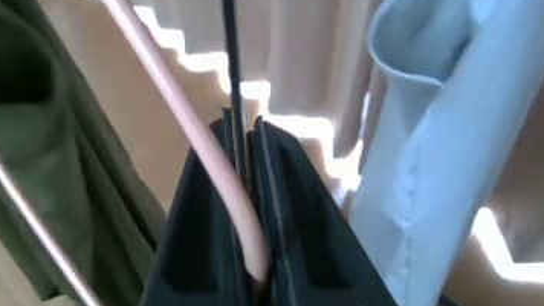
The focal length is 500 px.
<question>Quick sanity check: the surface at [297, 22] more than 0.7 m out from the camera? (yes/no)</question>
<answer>yes</answer>
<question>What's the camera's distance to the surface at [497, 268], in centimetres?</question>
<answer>around 107.1 cm</answer>
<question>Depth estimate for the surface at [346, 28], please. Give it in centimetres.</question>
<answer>around 93.8 cm</answer>
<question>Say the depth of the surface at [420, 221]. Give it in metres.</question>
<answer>around 0.386 m</answer>
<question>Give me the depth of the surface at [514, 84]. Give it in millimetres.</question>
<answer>around 305 mm</answer>
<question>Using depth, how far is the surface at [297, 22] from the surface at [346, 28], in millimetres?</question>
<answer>around 94 mm</answer>
